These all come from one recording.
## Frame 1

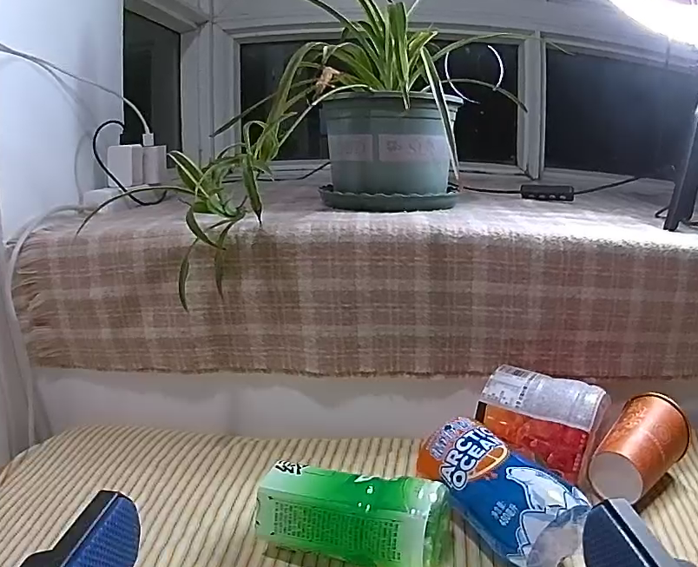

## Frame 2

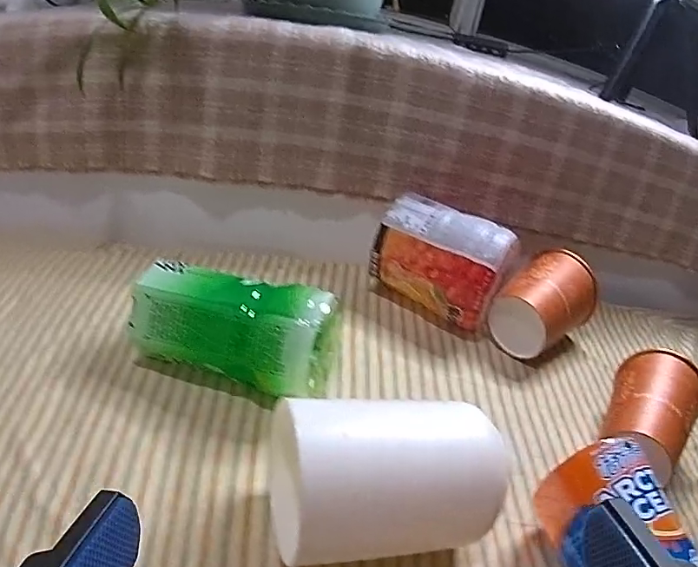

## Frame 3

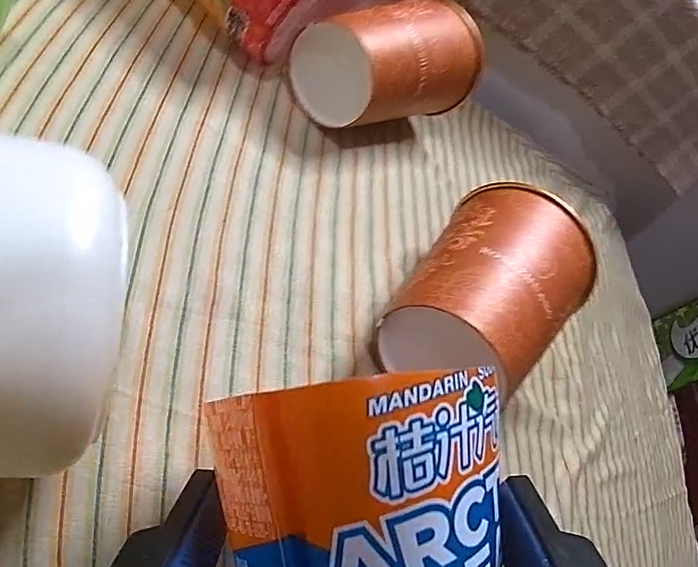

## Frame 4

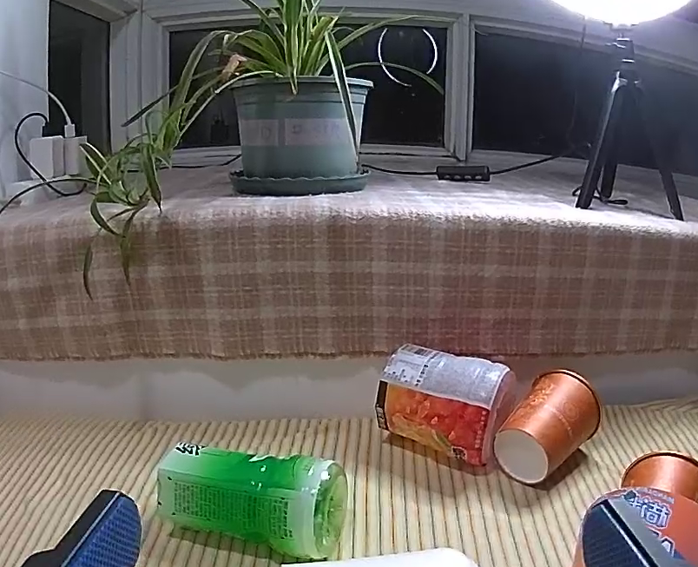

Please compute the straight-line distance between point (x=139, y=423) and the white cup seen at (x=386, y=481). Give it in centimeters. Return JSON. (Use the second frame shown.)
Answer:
{"answer_cm": 15.4}
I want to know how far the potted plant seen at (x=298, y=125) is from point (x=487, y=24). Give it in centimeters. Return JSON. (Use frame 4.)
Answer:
{"answer_cm": 81.4}
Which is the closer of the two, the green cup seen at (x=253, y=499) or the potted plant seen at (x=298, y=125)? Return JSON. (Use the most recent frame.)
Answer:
{"answer": "green cup"}
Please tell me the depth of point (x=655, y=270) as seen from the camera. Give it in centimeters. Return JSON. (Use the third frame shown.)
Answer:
{"answer_cm": 61.9}
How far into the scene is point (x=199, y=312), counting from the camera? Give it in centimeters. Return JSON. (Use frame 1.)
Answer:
{"answer_cm": 46.1}
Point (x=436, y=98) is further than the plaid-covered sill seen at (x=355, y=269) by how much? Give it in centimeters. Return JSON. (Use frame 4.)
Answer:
{"answer_cm": 73.1}
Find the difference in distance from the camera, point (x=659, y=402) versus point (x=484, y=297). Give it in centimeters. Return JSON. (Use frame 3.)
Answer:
{"answer_cm": 18.7}
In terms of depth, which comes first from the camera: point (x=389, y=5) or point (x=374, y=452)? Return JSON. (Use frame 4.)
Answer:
{"answer": "point (x=374, y=452)"}
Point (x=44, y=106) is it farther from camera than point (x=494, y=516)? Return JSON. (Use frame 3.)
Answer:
{"answer": true}
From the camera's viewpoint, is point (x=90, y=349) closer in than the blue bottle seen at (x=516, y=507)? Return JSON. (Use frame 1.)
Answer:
{"answer": false}
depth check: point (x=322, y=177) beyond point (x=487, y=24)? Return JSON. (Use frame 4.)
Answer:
{"answer": false}
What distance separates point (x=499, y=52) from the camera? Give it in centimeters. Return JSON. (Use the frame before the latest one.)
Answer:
{"answer_cm": 34.8}
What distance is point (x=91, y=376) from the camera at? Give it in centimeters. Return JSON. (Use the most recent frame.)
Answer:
{"answer_cm": 47.7}
